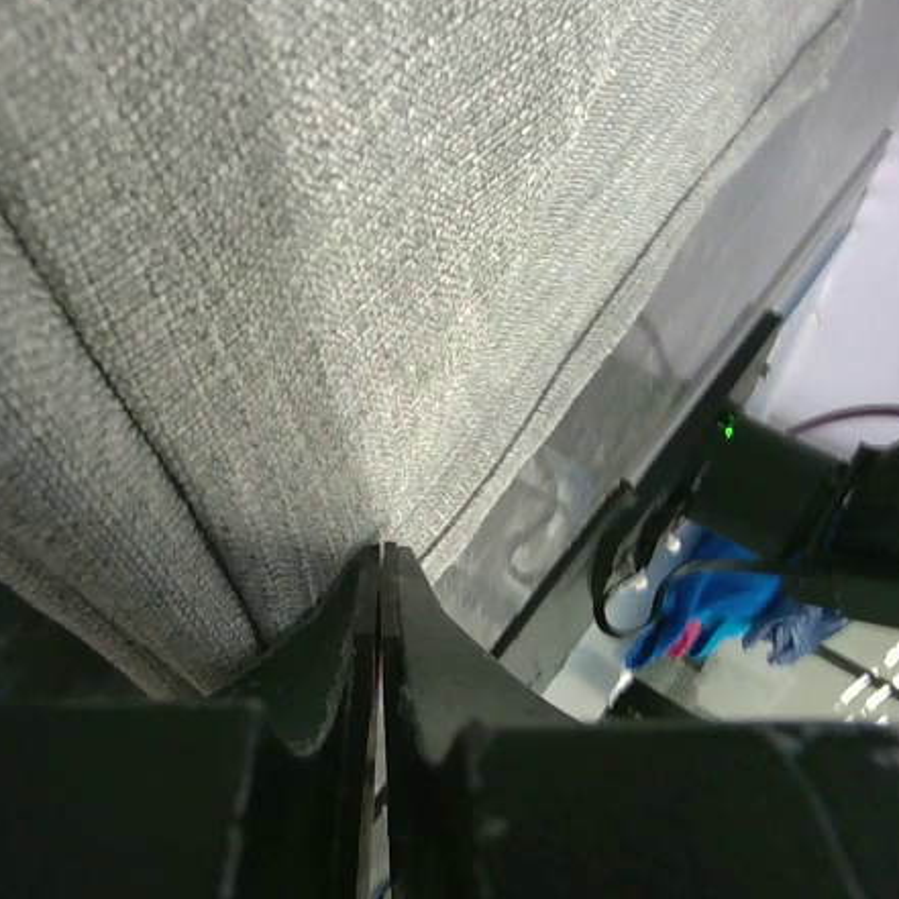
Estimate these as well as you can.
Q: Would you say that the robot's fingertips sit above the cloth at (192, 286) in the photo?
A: no
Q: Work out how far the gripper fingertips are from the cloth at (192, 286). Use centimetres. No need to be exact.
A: 8 cm
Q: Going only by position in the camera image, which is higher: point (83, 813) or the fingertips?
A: the fingertips
